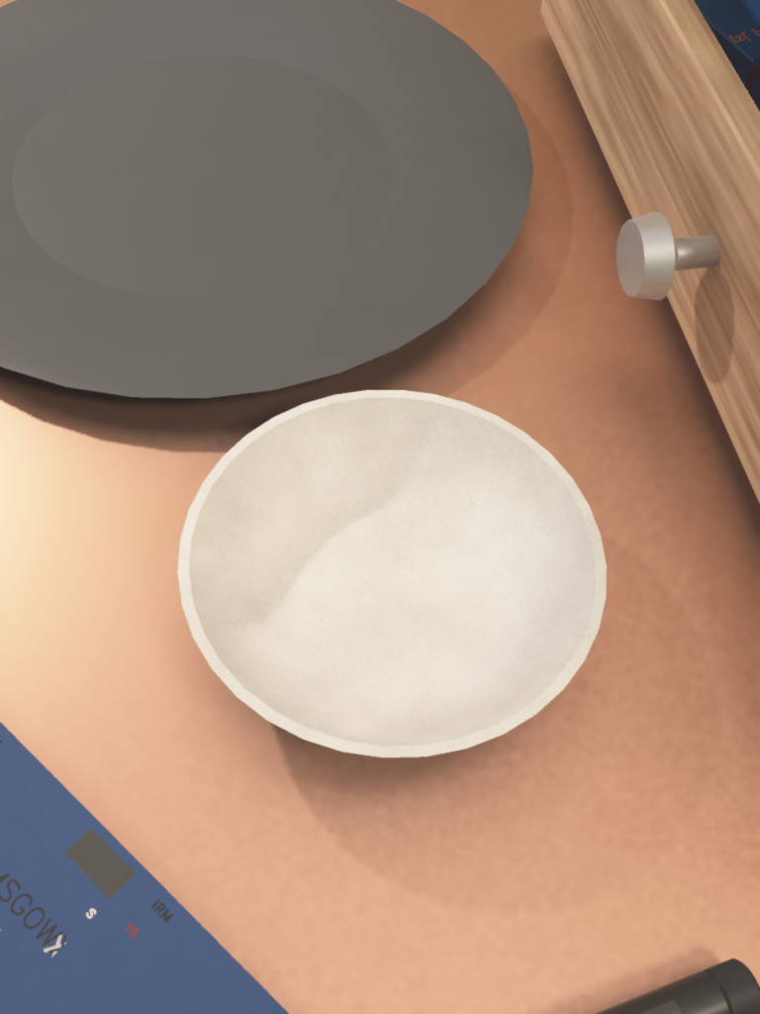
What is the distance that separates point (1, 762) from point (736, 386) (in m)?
0.244

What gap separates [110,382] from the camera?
344 mm

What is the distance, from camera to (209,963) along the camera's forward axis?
24.7 cm

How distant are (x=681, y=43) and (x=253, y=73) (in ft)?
0.623

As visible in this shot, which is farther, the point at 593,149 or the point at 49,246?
the point at 593,149

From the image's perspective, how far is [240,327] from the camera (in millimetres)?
365

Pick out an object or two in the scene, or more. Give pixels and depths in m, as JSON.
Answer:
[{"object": "plate", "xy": [241, 189], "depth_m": 0.415}]

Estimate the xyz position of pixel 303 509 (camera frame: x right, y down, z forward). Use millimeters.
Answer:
(-24, 1, 328)

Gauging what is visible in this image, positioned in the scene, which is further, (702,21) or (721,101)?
(702,21)

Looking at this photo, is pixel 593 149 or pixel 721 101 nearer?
pixel 721 101

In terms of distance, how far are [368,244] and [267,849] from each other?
224 mm

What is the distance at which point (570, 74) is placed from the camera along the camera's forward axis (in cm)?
45.4

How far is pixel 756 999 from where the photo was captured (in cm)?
24.9

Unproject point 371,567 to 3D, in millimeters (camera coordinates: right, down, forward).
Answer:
(-3, 18, 321)

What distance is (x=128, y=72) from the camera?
0.454 meters

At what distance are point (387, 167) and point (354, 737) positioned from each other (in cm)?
24.7

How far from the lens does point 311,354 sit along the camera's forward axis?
0.355 meters

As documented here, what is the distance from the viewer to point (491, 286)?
0.396 meters
